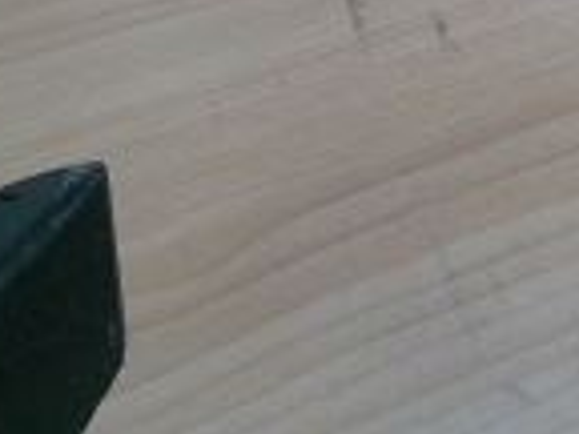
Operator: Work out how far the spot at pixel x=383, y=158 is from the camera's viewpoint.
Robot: About 20.8 cm from the camera.
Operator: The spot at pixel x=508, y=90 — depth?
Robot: 20.9 cm, roughly.
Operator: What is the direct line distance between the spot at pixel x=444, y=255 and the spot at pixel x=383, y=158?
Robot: 3.1 cm or so.
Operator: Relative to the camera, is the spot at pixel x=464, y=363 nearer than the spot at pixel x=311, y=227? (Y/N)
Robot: Y.
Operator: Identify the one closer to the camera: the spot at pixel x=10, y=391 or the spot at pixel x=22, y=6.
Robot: The spot at pixel x=10, y=391.
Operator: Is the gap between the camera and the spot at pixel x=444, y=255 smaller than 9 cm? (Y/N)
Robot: N.
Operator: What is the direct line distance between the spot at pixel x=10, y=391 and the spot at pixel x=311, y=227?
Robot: It's about 12.7 cm.
